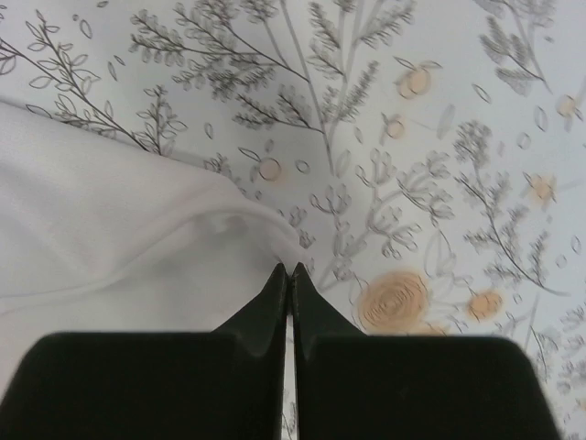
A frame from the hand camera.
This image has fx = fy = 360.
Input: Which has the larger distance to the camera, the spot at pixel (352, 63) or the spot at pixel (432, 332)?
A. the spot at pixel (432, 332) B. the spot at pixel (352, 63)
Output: A
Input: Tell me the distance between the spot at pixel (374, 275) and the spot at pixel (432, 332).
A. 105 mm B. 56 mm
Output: B
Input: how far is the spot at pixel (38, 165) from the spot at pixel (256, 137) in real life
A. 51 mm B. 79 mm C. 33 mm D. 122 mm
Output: B
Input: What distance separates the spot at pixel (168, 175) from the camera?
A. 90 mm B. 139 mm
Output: B
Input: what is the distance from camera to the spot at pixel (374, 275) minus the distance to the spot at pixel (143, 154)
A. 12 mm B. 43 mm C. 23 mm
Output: B
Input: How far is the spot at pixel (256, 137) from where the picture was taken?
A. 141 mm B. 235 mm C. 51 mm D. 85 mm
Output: A
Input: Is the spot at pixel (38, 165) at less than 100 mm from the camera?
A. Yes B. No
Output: B
